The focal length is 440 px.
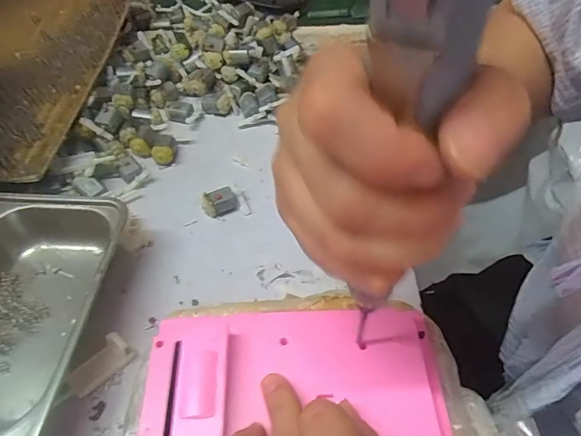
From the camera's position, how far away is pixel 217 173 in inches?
16.04

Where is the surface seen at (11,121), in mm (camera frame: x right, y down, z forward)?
(-248, -86, 390)

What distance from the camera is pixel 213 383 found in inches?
8.55

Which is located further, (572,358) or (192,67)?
(192,67)

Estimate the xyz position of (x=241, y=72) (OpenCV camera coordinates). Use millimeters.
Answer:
(-50, -150, 453)

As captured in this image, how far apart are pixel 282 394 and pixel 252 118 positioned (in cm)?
29.8

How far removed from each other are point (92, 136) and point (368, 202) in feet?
1.146

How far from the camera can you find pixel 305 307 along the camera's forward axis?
0.912ft

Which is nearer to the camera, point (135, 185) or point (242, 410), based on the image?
point (242, 410)

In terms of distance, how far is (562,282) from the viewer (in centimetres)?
20.3

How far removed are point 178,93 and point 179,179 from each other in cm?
12.3

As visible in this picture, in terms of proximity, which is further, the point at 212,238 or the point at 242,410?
the point at 212,238

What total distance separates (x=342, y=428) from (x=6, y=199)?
304 millimetres

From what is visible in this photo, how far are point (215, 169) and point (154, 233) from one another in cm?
8.6

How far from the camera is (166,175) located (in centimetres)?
41.0

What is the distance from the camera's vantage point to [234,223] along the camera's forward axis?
373 mm

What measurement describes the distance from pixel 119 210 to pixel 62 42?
0.243 metres

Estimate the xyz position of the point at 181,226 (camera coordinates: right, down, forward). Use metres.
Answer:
(-0.092, 0.008, 0.372)

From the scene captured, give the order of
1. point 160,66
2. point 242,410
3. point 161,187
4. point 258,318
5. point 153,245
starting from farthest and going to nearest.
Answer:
point 160,66
point 161,187
point 153,245
point 258,318
point 242,410

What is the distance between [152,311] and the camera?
32.1 cm

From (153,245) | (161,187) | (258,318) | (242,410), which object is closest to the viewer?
(242,410)

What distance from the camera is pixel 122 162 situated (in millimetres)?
395

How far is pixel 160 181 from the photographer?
40.5 centimetres
